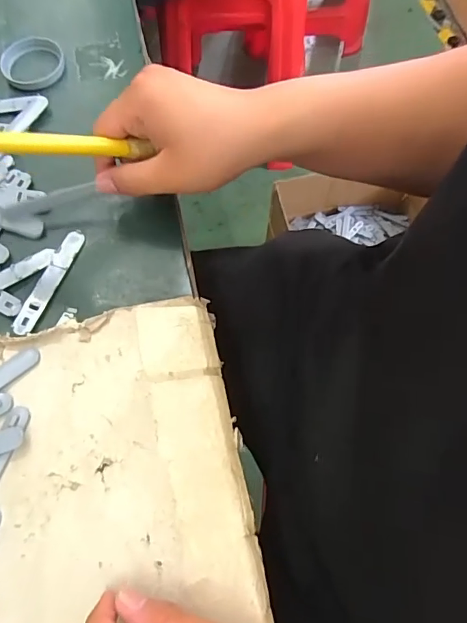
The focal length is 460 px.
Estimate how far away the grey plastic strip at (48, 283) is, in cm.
35.5
